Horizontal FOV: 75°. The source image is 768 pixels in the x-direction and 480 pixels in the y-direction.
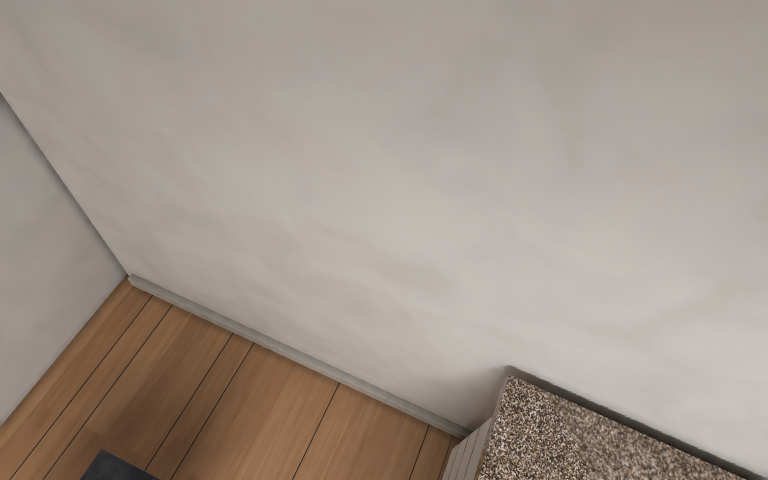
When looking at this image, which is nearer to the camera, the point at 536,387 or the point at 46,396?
the point at 536,387

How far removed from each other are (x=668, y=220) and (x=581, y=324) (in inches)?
19.46

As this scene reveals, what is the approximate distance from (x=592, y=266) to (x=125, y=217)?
1.91 m

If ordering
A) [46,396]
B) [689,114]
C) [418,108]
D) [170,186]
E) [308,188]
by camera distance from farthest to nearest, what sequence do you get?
[46,396]
[170,186]
[308,188]
[418,108]
[689,114]

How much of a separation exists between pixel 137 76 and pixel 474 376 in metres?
1.56

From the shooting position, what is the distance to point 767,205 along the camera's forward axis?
0.89 metres

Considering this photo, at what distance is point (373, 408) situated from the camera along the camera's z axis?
2646 millimetres

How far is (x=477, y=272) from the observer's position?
141.8cm

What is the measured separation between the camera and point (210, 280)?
2.39 m

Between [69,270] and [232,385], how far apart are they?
38.35 inches

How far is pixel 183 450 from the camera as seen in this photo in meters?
2.45

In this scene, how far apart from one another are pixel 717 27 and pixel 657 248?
1.635ft

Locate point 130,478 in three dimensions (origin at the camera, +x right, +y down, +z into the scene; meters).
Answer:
(-0.951, 0.895, 1.893)

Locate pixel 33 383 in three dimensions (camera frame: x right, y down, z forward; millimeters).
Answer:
(-1754, 718, 2524)

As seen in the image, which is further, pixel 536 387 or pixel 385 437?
pixel 385 437

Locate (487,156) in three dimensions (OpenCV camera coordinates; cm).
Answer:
(21.8, -17.6, 106.2)

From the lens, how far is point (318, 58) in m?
1.04

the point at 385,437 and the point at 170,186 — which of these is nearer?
the point at 170,186

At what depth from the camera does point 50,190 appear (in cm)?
214.3

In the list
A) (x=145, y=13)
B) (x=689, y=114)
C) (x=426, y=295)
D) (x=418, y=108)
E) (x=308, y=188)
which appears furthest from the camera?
(x=426, y=295)

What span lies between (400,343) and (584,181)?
1.22 meters

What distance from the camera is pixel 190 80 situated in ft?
4.16

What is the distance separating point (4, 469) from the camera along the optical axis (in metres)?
2.33
